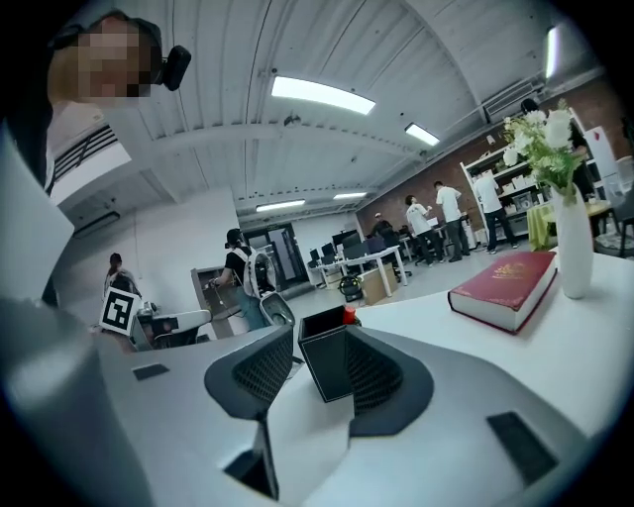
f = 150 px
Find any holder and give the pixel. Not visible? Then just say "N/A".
(324, 364)
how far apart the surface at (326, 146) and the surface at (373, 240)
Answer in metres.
1.93
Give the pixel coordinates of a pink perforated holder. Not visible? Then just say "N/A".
N/A
